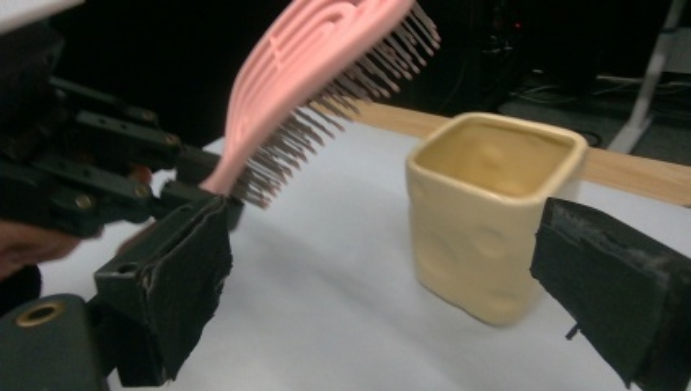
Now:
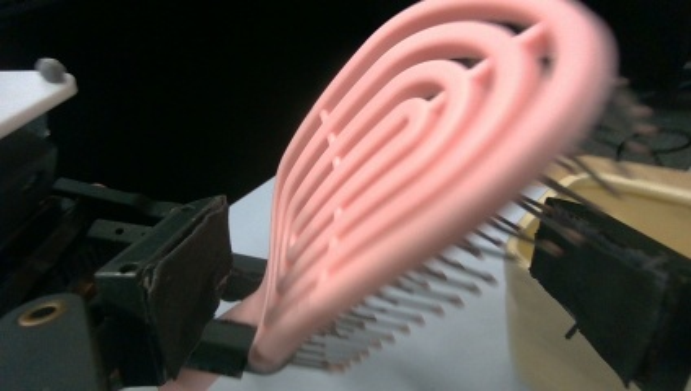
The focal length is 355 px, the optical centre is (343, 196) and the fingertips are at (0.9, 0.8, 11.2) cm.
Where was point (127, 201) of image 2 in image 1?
[108, 100]
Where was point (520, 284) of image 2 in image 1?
[415, 187]
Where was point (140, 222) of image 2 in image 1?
[118, 117]
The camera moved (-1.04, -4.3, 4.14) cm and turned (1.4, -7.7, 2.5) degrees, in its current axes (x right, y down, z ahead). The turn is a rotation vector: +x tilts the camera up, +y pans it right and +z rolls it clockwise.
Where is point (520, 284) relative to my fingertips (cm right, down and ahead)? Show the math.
In image 1: (415, 187)
Lens distortion: small
With the camera's turn undone = (415, 187) rotated by (-1.4, 7.7, -2.5) degrees = (466, 191)
Parallax in y = 191 - 284 = -93 px
Pixels from centre = 191 - 196 = -5 px
Depth = (focal length × move down - pixels from centre × move ahead) / parallax = (355 × (-4.3) - (-5) × 4.14) / (-93) = (-1526.5 - (-20.7)) / (-93) = -1505.8 / (-93) = 16.2 cm
Right of the camera = (x - centre x) × depth / focal length = (520 - 343) × 16.2 / 355 = 8.1 cm
Down from the camera = (y - centre y) × depth / focal length = (284 - 196) × 16.2 / 355 = 4.0 cm
Offset = (right, down, depth) - fingertips = (8.1, 4.0, 16.2) - (0.9, 0.8, 11.2) = (7.2, 3.2, 5.0) cm
Between the fingers? no
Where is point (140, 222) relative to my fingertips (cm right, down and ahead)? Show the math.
In image 1: (118, 117)
Lens distortion: small
With the camera's turn undone = (118, 117) rotated by (-1.4, 7.7, -2.5) degrees = (178, 139)
Parallax in y = 139 - 222 = -83 px
Pixels from centre = 139 - 196 = -57 px
Depth = (focal length × move down - pixels from centre × move ahead) / parallax = (355 × (-4.3) - (-57) × 4.14) / (-83) = (-1526.5 - (-235.98)) / (-83) = -1290.52 / (-83) = 15.5 cm
Right of the camera = (x - centre x) × depth / focal length = (140 - 343) × 15.5 / 355 = -8.9 cm
Down from the camera = (y - centre y) × depth / focal length = (222 - 196) × 15.5 / 355 = 1.1 cm
Offset = (right, down, depth) - fingertips = (-8.9, 1.1, 15.5) - (0.9, 0.8, 11.2) = (-9.8, 0.3, 4.3) cm
Between the fingers? no
